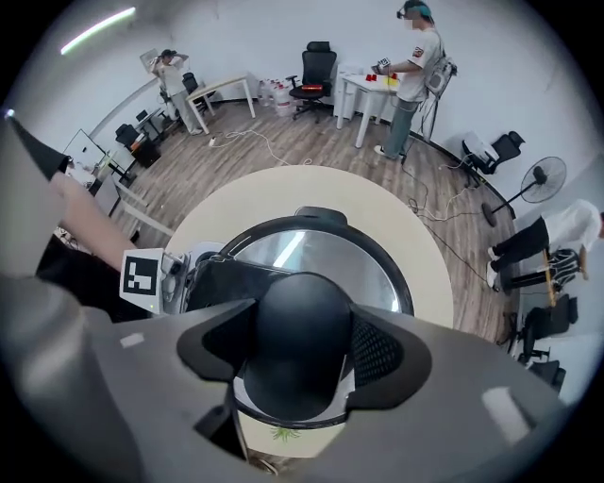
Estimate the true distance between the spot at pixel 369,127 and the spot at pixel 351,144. About 0.67 metres apart.
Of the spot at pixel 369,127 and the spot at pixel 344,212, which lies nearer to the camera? The spot at pixel 344,212 is closest.
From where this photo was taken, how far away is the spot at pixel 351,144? The camera is 1.66 metres from the spot at pixel 351,144.
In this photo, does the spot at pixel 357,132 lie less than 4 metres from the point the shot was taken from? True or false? true
